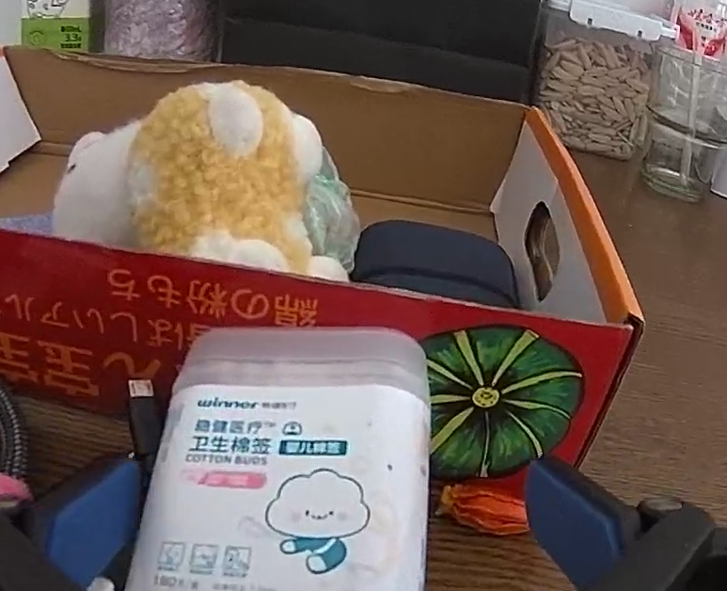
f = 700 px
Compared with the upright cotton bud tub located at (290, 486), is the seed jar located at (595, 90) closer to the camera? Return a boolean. False
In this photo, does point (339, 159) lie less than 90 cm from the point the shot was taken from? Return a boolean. True
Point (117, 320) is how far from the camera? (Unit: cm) 19.4 cm
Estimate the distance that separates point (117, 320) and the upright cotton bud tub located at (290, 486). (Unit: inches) 3.2 in
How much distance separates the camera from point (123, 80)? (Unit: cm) 38.7 cm
